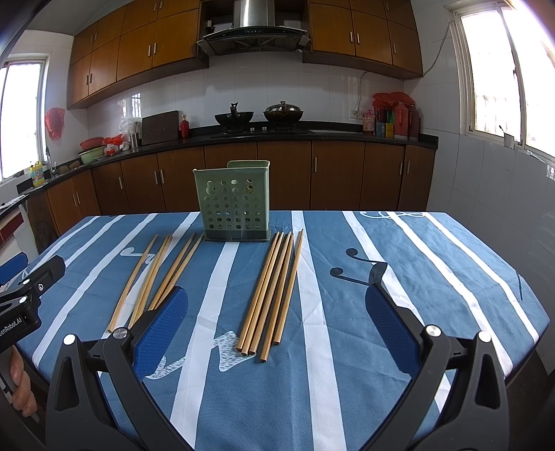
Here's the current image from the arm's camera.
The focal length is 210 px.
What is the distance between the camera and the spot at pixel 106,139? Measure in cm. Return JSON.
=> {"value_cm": 157.7}
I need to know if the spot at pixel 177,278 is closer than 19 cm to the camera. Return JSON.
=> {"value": false}
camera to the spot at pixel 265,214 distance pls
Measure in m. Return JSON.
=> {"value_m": 0.383}
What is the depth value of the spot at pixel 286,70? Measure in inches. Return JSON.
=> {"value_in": 63.2}
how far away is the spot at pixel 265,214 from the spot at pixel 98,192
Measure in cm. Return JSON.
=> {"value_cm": 192.0}
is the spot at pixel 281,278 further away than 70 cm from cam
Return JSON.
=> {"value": false}
